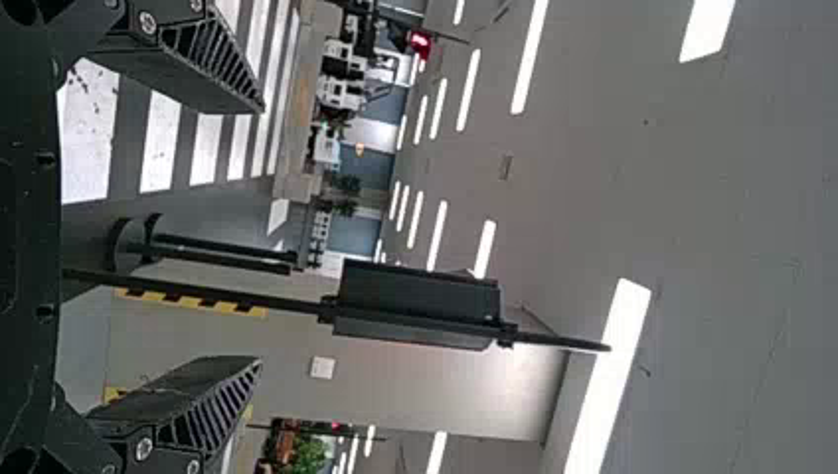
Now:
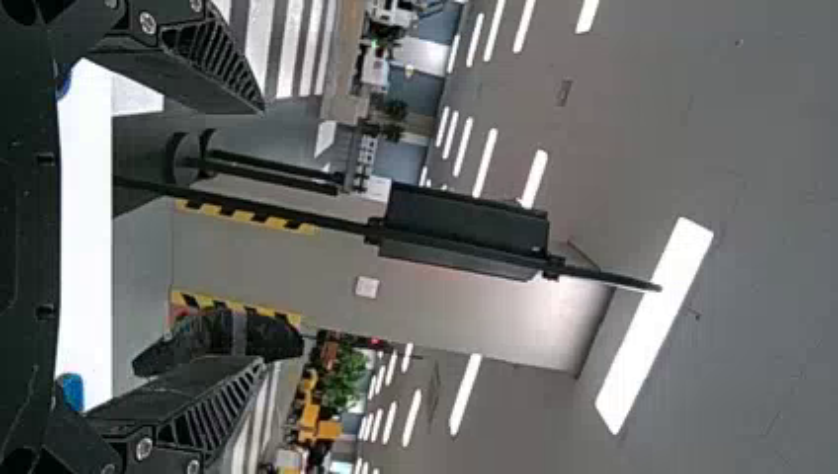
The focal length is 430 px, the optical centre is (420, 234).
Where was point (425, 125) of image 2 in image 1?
[379, 199]
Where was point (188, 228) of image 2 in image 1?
[129, 317]
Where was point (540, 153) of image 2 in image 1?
[488, 223]
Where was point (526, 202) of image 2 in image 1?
[478, 272]
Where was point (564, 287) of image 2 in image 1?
[520, 354]
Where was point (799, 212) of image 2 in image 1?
[719, 268]
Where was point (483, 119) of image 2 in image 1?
[432, 192]
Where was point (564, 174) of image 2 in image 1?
[512, 242]
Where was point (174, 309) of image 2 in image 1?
hidden
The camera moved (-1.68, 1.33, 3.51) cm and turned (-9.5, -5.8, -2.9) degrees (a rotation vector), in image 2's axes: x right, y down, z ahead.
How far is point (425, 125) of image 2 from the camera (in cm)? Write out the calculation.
Same point in image 1: (379, 199)
Lens distortion: small
Without the rotation = (379, 199) rotated by (9.5, 5.8, 2.9) degrees = (426, 125)
Shift in x = 426 − 425 = 1 px, too small to triangulate
Depth ≈ 1092.4 cm
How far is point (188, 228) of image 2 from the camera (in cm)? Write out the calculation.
Same point in image 1: (129, 317)
Lens distortion: small
Without the rotation = (129, 317) rotated by (9.5, 5.8, 2.9) degrees = (190, 229)
Shift in x = 190 − 188 = 2 px, too small to triangulate
Depth ≈ 235.8 cm
